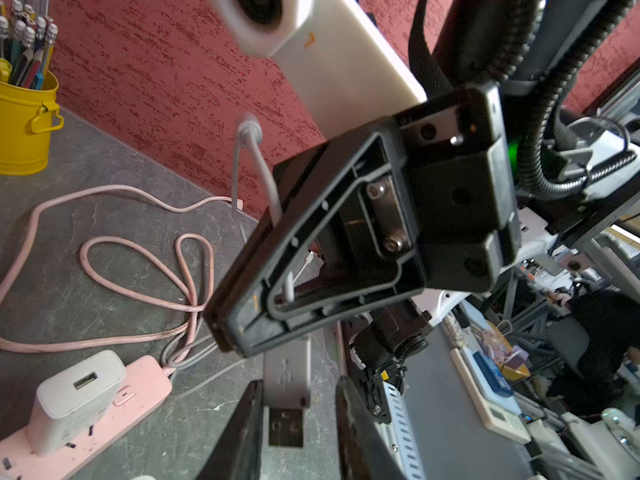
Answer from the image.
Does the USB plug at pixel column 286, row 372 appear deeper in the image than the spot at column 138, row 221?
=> no
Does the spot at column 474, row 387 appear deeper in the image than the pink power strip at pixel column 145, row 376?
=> yes
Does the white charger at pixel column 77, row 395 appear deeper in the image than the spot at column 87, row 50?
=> no
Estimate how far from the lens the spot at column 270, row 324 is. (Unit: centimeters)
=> 8 centimeters
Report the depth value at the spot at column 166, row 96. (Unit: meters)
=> 0.54 meters
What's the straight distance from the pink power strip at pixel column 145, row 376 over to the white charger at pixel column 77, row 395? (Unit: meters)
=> 0.09 meters
